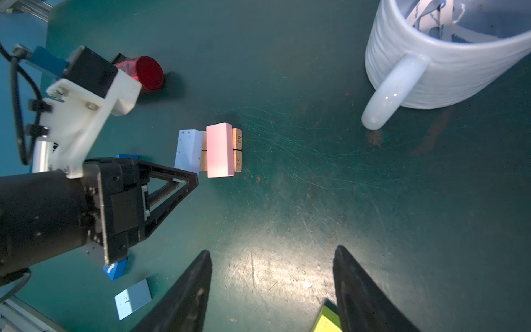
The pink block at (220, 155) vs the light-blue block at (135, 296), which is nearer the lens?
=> The pink block.
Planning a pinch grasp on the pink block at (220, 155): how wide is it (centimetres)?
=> About 3.2 cm.
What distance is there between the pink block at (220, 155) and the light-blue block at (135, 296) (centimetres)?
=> About 23.6 cm.
